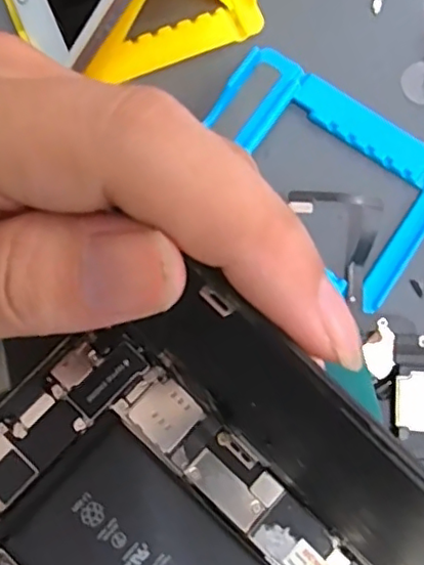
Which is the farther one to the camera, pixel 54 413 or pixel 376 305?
pixel 376 305

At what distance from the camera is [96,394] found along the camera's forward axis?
0.564 ft

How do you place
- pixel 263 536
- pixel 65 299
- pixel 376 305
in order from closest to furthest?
pixel 65 299 → pixel 263 536 → pixel 376 305

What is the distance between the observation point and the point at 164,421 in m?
0.17

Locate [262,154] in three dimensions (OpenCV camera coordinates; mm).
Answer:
(17, -44, 213)

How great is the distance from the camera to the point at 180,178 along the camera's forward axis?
9.8 centimetres

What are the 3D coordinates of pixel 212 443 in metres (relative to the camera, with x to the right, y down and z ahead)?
(0.000, 0.045, 0.168)

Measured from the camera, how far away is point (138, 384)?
0.568 ft

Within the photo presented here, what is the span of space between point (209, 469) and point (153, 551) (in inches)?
1.00

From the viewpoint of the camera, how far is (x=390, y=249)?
0.667ft

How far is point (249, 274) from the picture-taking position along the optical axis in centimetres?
10.3

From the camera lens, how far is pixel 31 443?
168 mm

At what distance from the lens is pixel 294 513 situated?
164 millimetres

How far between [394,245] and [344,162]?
3.5cm

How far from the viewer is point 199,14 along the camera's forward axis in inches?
8.83

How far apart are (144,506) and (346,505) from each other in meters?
0.05

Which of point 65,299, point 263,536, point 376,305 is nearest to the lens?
point 65,299

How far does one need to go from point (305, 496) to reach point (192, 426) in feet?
0.12

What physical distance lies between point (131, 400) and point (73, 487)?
0.03m

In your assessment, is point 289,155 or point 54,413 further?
point 289,155

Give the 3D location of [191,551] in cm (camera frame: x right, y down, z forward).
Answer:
(-0.6, 7.1, 16.0)

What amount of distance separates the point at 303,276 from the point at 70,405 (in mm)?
94

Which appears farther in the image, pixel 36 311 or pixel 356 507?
pixel 356 507
